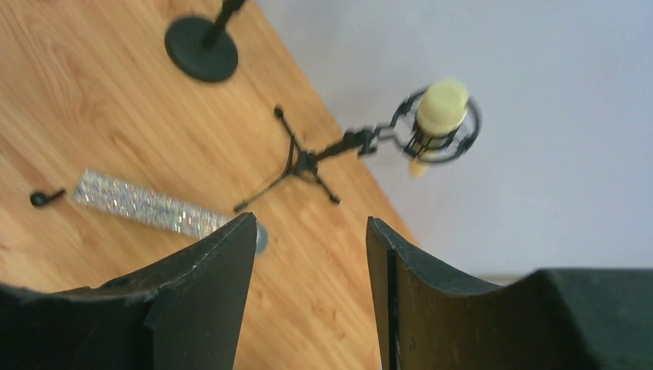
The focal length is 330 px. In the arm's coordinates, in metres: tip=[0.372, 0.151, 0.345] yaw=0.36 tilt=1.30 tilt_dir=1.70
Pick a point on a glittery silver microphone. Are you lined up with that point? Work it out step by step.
Glittery silver microphone: pixel (105, 193)
Where the gripper would land if lowered straight down: (146, 270)
Offset right in the picture ~ -0.060 m
Offset up in the picture ~ 0.075 m
Picture right, in the arm's axes = (cos(yaw), sin(yaw)) = (cos(0.36), sin(0.36)) = (0.936, 0.352)
Picture up, in the arm's axes = (-sin(yaw), cos(yaw)) = (-0.352, 0.936)
Move = offset right * picture right + offset up * picture up = -0.060 * (0.936, 0.352) + 0.075 * (-0.352, 0.936) = (-0.083, 0.049) m
New position = tip + move = (0.372, 0.151) + (-0.083, 0.049) = (0.289, 0.200) m
Distance to move = sqrt((-0.083)**2 + 0.049**2) = 0.096 m
Lined up (within 0.02 m)? 0.096 >= 0.02, so no
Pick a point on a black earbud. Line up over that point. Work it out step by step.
Black earbud: pixel (39, 200)
Where the gripper would land if lowered straight down: (146, 270)
Offset right in the picture ~ -0.115 m
Offset up in the picture ~ 0.065 m
Picture right, in the arm's axes = (cos(yaw), sin(yaw)) = (cos(0.36), sin(0.36)) = (0.936, 0.352)
Picture up, in the arm's axes = (-sin(yaw), cos(yaw)) = (-0.352, 0.936)
Move = offset right * picture right + offset up * picture up = -0.115 * (0.936, 0.352) + 0.065 * (-0.352, 0.936) = (-0.131, 0.020) m
New position = tip + move = (0.372, 0.151) + (-0.131, 0.020) = (0.241, 0.171) m
Distance to move = sqrt((-0.131)**2 + 0.020**2) = 0.133 m
Lined up already (within 0.02 m)? 0.133 >= 0.02, so no
